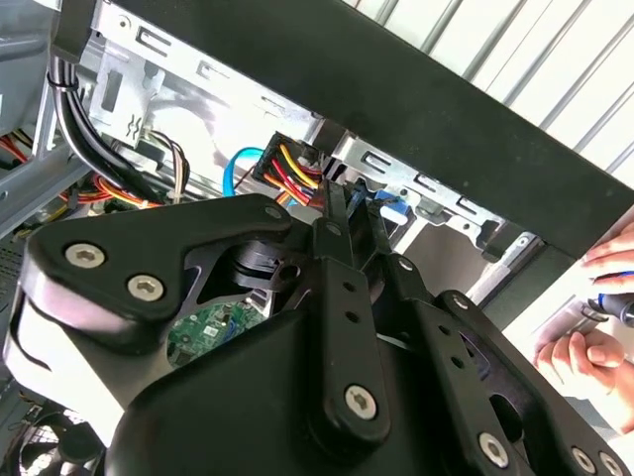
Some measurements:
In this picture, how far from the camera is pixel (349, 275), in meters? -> 0.098 meters
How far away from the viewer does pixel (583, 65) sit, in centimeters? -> 29.6 centimeters
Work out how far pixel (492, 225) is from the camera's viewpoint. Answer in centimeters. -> 17.7 centimeters
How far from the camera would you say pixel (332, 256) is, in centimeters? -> 10.8 centimeters
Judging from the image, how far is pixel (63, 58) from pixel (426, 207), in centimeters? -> 15.5 centimeters
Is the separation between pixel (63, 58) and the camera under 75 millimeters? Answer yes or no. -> no
